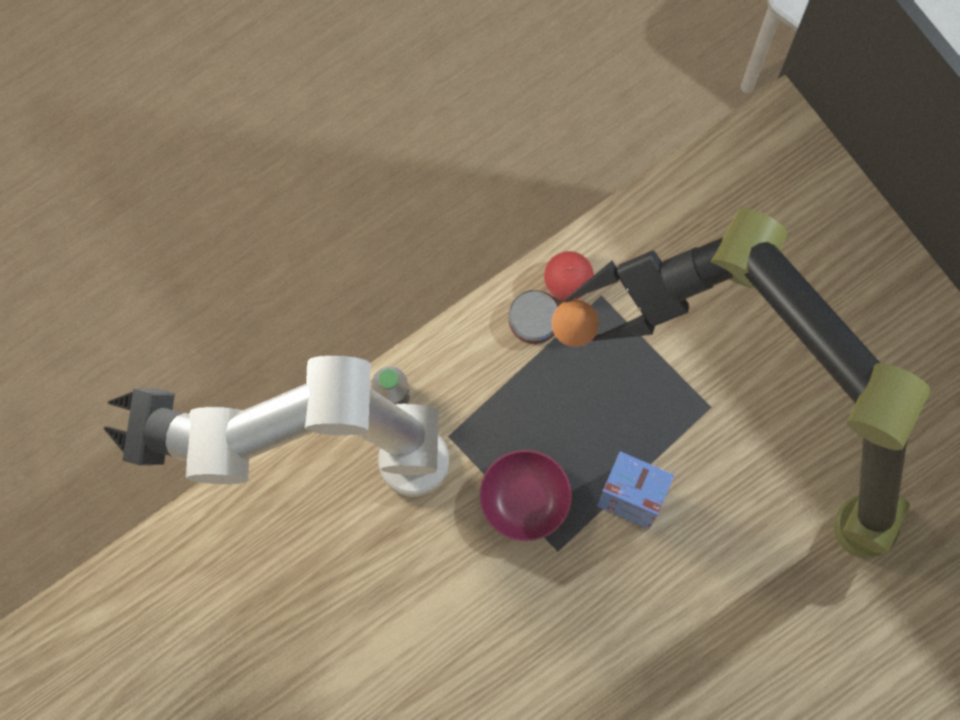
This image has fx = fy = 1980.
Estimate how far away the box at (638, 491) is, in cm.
302.0
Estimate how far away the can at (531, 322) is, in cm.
326.3
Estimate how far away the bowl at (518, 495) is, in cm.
315.5
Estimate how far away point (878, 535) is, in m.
3.017
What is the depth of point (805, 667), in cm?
310.2
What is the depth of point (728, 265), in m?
2.681
